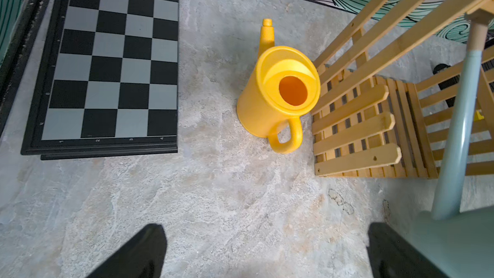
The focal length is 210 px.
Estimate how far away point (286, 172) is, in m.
0.363
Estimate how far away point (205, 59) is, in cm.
37.8
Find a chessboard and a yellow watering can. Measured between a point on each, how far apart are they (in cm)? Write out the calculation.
Chessboard: at (105, 102), depth ≈ 27.3 cm
Yellow watering can: at (266, 97), depth ≈ 26.1 cm
Difference across the image ≈ 20.8 cm
Depth difference = 27.3 - 26.1 = 1.2 cm
Distance = √(difference across the image² + depth difference²) = √(20.8² + 1.2²) = 20.8 cm
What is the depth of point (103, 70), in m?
0.284
